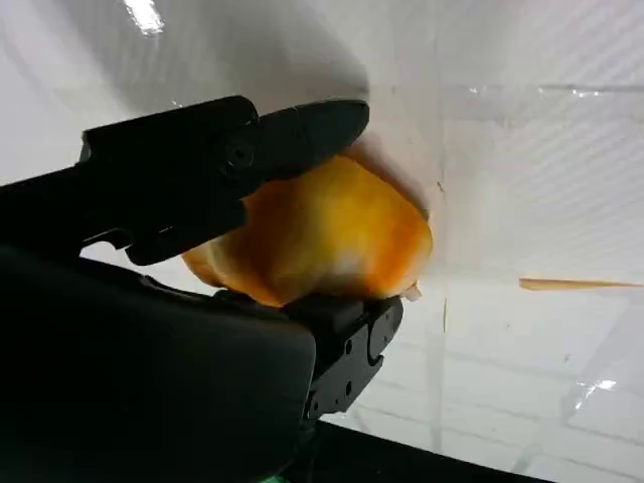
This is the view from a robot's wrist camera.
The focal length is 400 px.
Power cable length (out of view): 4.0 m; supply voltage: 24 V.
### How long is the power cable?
The power cable is 4.0 m long.

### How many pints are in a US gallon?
8 pints

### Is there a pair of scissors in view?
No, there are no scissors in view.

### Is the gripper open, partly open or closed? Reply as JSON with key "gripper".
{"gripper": "partly open"}

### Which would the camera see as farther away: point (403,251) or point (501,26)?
Point (403,251)

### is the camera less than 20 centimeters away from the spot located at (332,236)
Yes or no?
Yes

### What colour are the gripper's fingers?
Black

